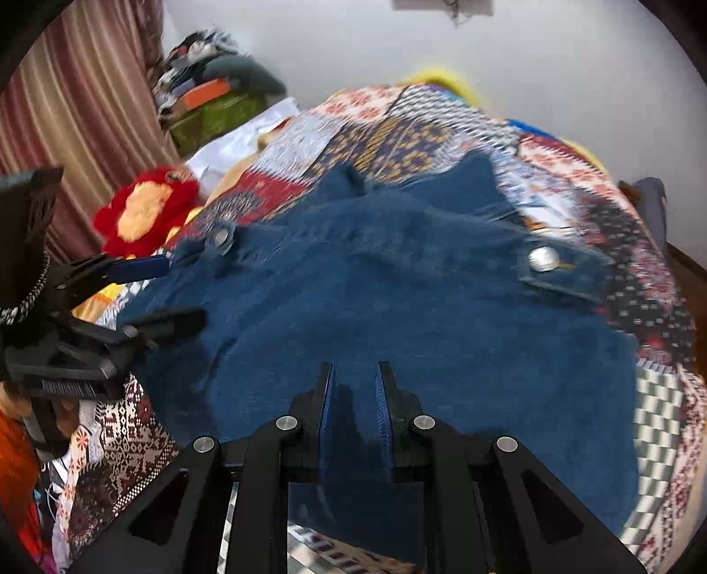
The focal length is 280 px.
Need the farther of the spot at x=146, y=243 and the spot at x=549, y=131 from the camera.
spot at x=549, y=131
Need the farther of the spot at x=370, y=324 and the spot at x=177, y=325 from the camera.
spot at x=370, y=324
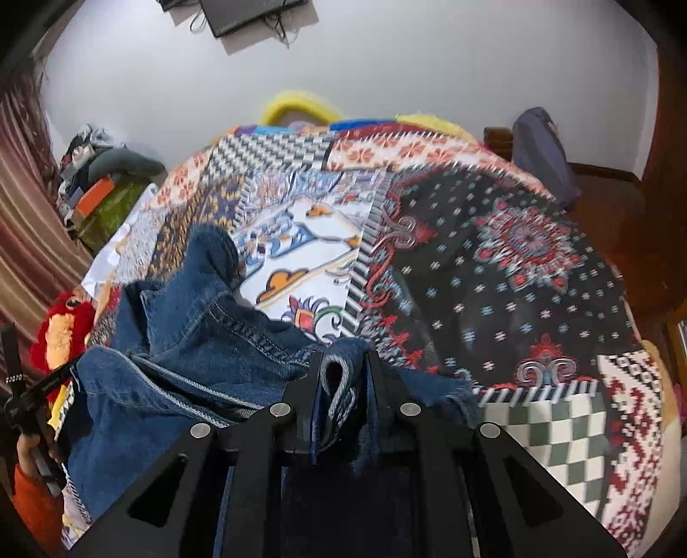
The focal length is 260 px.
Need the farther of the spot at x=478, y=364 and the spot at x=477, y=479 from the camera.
spot at x=478, y=364
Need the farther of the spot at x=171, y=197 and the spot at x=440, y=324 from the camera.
spot at x=171, y=197
